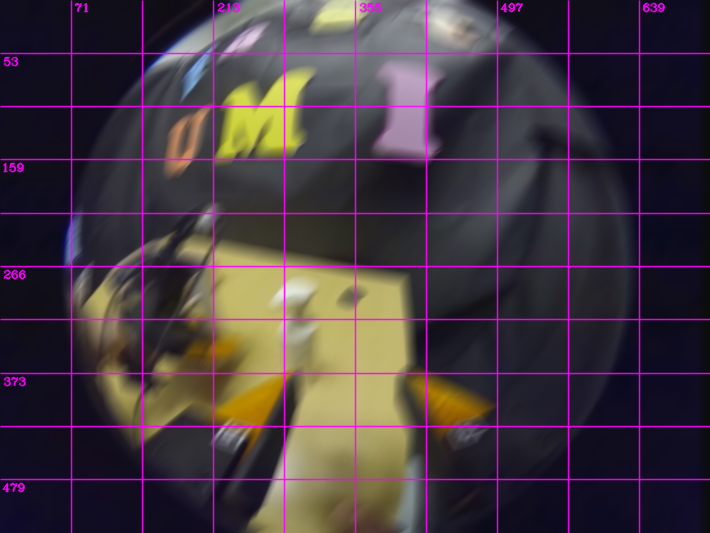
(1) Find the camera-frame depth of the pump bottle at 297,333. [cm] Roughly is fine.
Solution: 28 cm
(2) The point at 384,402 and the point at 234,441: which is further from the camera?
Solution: the point at 384,402
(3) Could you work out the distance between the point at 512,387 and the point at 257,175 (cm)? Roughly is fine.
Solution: 111 cm
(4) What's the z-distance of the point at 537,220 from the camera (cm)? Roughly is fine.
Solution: 58 cm
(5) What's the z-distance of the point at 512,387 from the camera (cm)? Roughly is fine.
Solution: 58 cm
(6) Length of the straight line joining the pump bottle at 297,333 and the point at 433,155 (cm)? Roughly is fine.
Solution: 57 cm
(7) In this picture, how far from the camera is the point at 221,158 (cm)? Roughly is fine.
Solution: 65 cm
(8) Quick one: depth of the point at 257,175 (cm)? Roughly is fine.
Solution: 65 cm
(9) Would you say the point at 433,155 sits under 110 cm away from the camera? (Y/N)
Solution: Y
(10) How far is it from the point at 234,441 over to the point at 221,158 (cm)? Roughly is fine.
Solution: 86 cm
